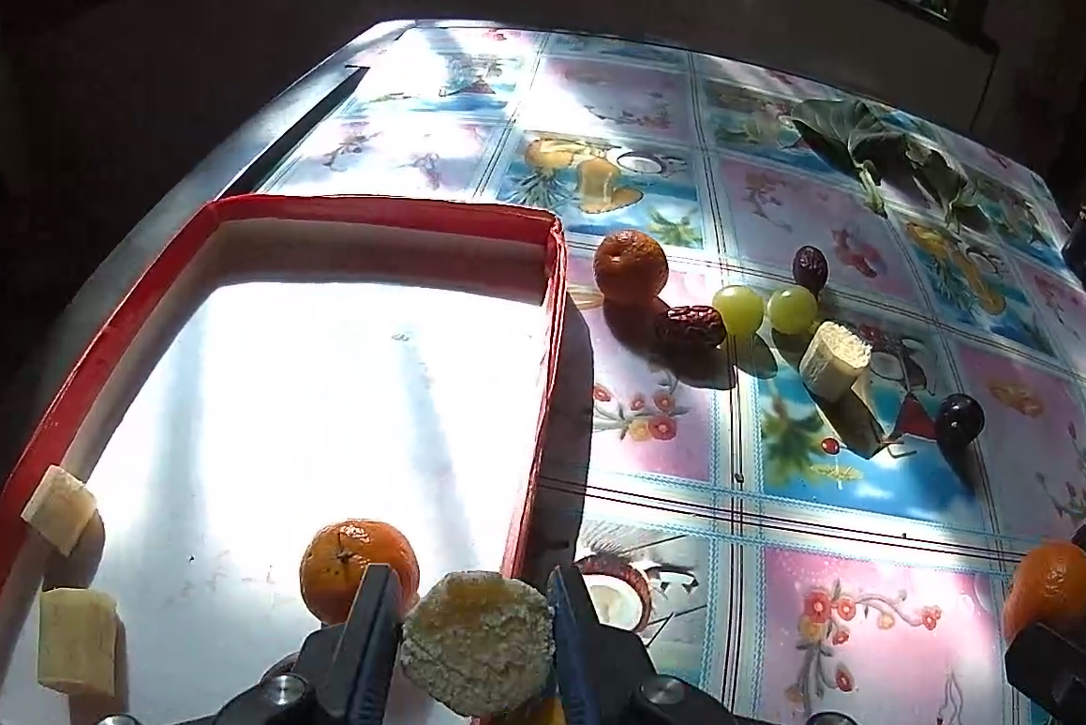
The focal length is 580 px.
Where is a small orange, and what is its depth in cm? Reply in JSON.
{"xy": [331, 569], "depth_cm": 16.0}
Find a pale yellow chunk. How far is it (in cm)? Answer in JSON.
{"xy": [76, 620], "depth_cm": 15.3}
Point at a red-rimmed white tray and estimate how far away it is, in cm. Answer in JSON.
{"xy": [310, 362], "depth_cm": 25.1}
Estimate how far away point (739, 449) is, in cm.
21.9
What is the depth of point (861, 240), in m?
0.305
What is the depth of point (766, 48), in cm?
95.5
